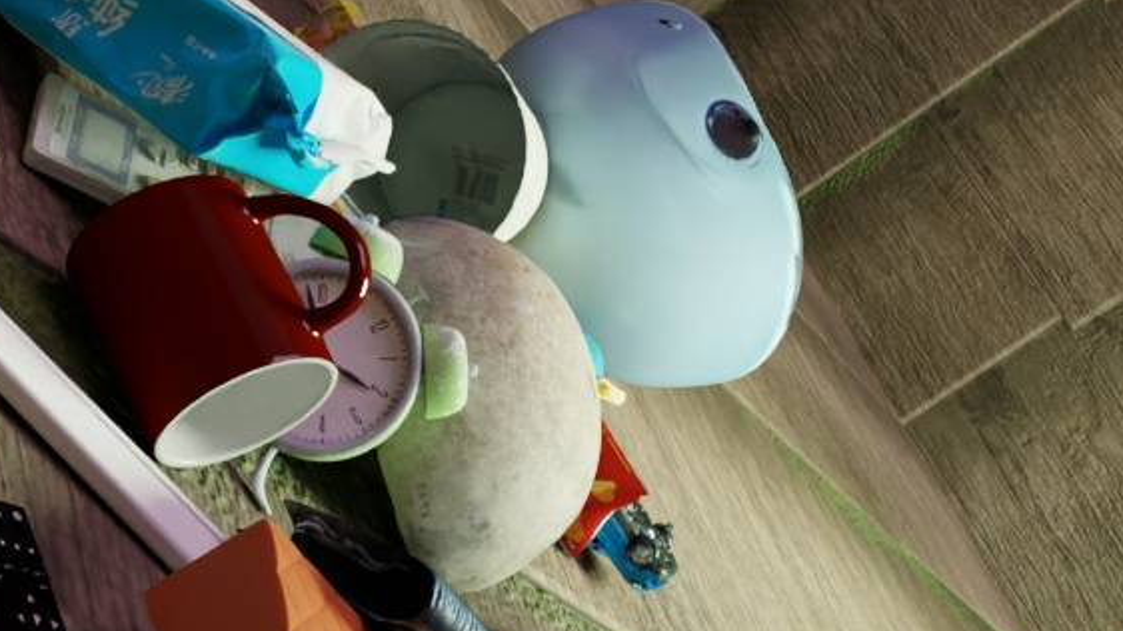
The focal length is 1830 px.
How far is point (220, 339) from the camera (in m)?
0.636
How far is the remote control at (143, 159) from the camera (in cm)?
75.8
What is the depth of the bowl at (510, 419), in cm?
84.1
